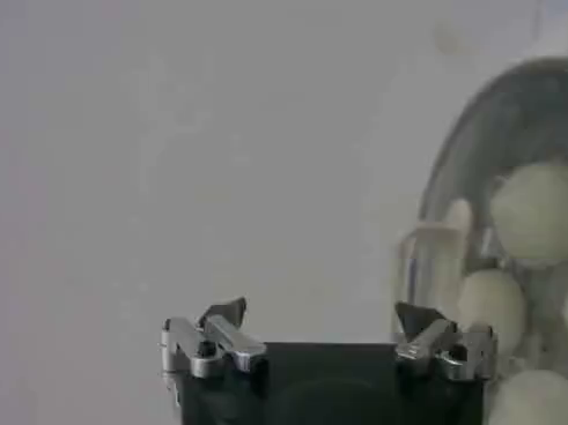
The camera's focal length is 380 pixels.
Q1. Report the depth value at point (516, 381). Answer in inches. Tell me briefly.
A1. Looking through the camera, point (516, 381) is about 10.5 in away.

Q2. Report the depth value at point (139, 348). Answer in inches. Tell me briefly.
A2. Looking through the camera, point (139, 348) is about 24.0 in away.

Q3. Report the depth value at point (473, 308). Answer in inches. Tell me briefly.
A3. Looking through the camera, point (473, 308) is about 12.9 in away.

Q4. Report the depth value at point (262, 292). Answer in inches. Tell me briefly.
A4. Looking through the camera, point (262, 292) is about 23.4 in away.

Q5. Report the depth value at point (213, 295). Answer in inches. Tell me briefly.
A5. Looking through the camera, point (213, 295) is about 23.5 in away.

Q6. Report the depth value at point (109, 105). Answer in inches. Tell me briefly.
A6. Looking through the camera, point (109, 105) is about 23.1 in away.

